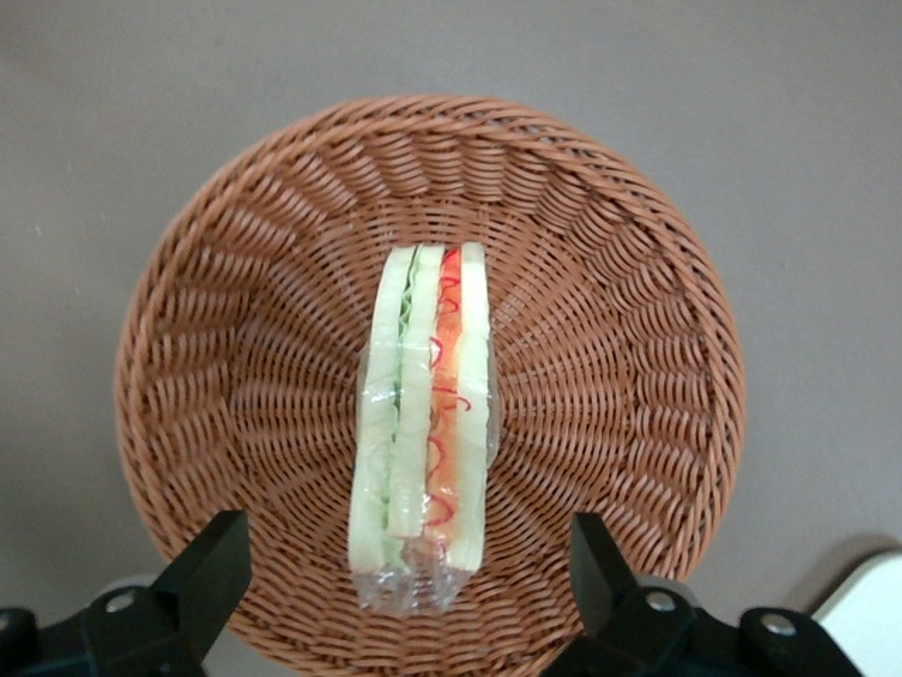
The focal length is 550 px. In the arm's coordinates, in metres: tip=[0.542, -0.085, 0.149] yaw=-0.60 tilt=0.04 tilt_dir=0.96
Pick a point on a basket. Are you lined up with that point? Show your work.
Basket: at (255, 351)
Spot straight below the gripper: (419, 483)
Error right in the image ≈ -0.094 m
Error up in the image ≈ 0.033 m
Image right, in the arm's axes = (cos(yaw), sin(yaw)) = (cos(-0.60), sin(-0.60)) = (0.825, -0.565)
Image up, in the arm's axes = (-sin(yaw), cos(yaw)) = (0.565, 0.825)
Move = error right * image right + error up * image up = -0.094 * (0.825, -0.565) + 0.033 * (0.565, 0.825) = (-0.059, 0.080) m
Goal = tip + move = (0.542, -0.085) + (-0.059, 0.080) = (0.483, -0.005) m
Length of the move = sqrt((-0.059)^2 + 0.080^2) = 0.099 m
Lined up (within 0.02 m)? 0.099 >= 0.02, so no
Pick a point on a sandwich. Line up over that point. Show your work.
Sandwich: at (423, 423)
Spot straight below the gripper: (419, 483)
Error right in the image ≈ 0.000 m
Error up in the image ≈ 0.017 m
Image right, in the arm's axes = (cos(yaw), sin(yaw)) = (cos(-0.60), sin(-0.60)) = (0.825, -0.565)
Image up, in the arm's axes = (-sin(yaw), cos(yaw)) = (0.565, 0.825)
Move = error right * image right + error up * image up = 0.000 * (0.825, -0.565) + 0.017 * (0.565, 0.825) = (0.010, 0.014) m
Goal = tip + move = (0.542, -0.085) + (0.010, 0.014) = (0.552, -0.071) m
Length of the move = sqrt(0.010^2 + 0.014^2) = 0.017 m
Lined up already (within 0.02 m)? 0.017 < 0.02, so yes
